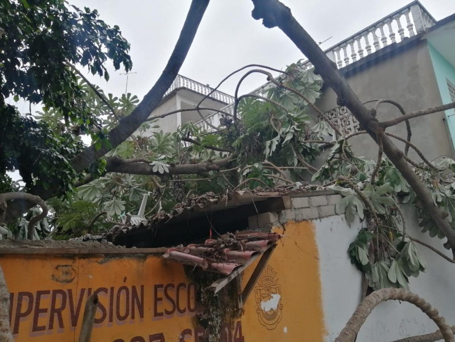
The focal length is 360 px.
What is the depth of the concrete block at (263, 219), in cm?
394.3
